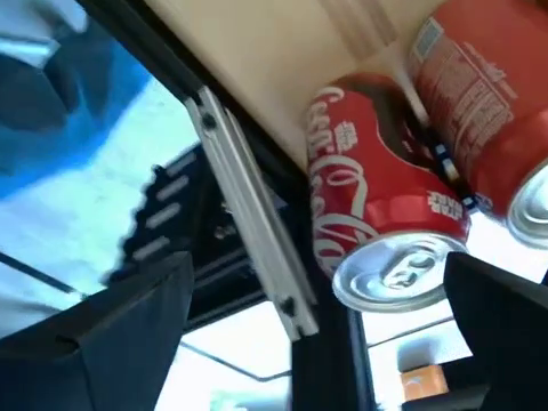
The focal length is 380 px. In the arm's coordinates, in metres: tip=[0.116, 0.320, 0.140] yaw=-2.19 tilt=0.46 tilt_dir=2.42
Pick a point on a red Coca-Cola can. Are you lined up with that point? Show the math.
Red Coca-Cola can: at (367, 206)
Spot straight below the gripper: (329, 49)
Gap right in the picture ≈ 0.017 m
Gap up in the picture ≈ -0.022 m
Picture right, in the arm's axes = (cos(yaw), sin(yaw)) = (cos(-2.19), sin(-2.19)) = (-0.580, -0.814)
Picture up, in the arm's axes = (-sin(yaw), cos(yaw)) = (0.814, -0.580)
Move = gap right × picture right + gap up × picture up = 0.017 × (-0.580, -0.814) + (-0.022) × (0.814, -0.580) = (-0.028, -0.001) m
New position = tip + move = (0.116, 0.320) + (-0.028, -0.001) = (0.088, 0.319) m
Distance to move = √((-0.028)² + (-0.001)²) = 0.028 m
Lined up (within 0.02 m)? 0.028 ≥ 0.02, so no
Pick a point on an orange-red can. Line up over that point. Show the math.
Orange-red can: at (509, 114)
Spot straight below the gripper: (329, 49)
Gap right in the picture ≈ 0.062 m
Gap up in the picture ≈ 0.020 m (measured in the arm's xy plane; from this camera angle, the point appears below the landing spot)
Picture right, in the arm's axes = (cos(yaw), sin(yaw)) = (cos(-2.19), sin(-2.19)) = (-0.580, -0.814)
Picture up, in the arm's axes = (-sin(yaw), cos(yaw)) = (0.814, -0.580)
Move = gap right × picture right + gap up × picture up = 0.062 × (-0.580, -0.814) + 0.020 × (0.814, -0.580) = (-0.020, -0.062) m
New position = tip + move = (0.116, 0.320) + (-0.020, -0.062) = (0.096, 0.258) m
Distance to move = √((-0.020)² + (-0.062)²) = 0.065 m
Already lined up (within 0.02 m)? 0.065 ≥ 0.02, so no
